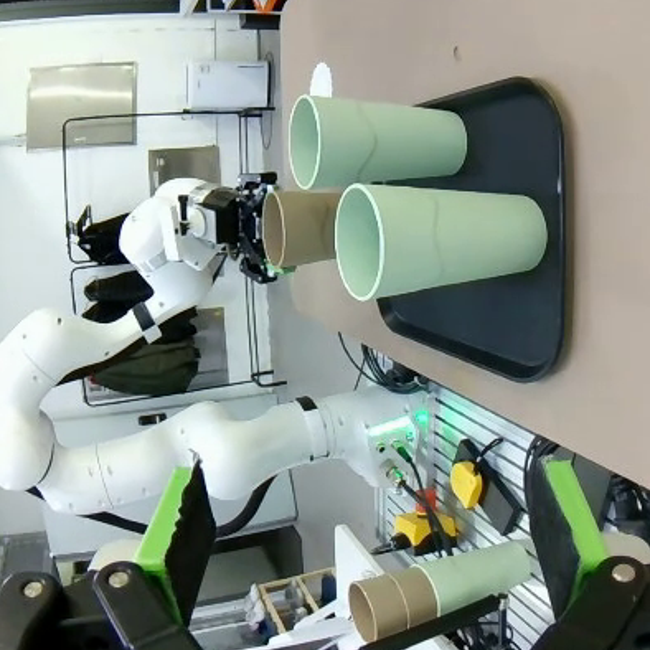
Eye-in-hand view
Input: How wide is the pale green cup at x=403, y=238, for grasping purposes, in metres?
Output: 0.071
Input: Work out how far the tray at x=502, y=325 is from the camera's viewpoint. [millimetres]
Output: 550
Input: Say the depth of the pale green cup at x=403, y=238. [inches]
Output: 16.2
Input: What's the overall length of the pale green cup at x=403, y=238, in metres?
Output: 0.172
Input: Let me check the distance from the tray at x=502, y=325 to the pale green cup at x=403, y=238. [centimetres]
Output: 18.6
